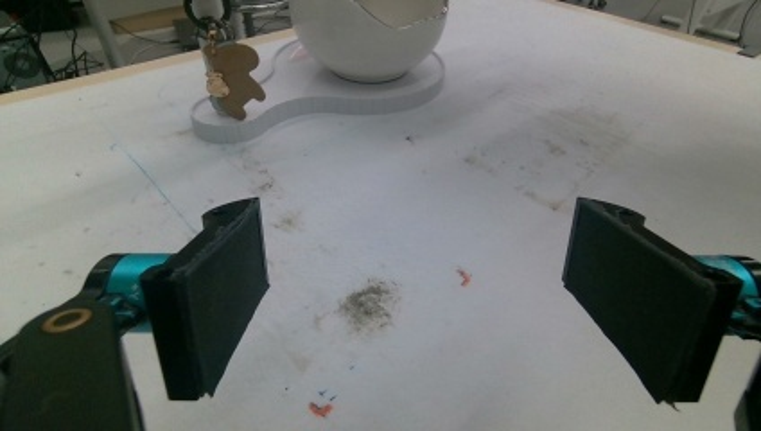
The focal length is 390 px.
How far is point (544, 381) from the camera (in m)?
0.171
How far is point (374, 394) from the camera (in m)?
0.163
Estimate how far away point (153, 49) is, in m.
1.970
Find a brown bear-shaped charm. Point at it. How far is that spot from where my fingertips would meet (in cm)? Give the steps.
Where the fingertips would meet: at (413, 241), depth ~ 11.4 cm
Brown bear-shaped charm: at (234, 58), depth ~ 26.1 cm
Forward = object depth - fingertip depth = 26.1 - 11.4 = 14.7 cm
Right of the fingertips ~ -10.8 cm
Down from the fingertips ~ -11.3 cm
Total distance = sqrt(forward**2 + right**2 + down**2) = sqrt(14.7**2 + (-10.8)**2 + (-11.3)**2) = 21.5 cm
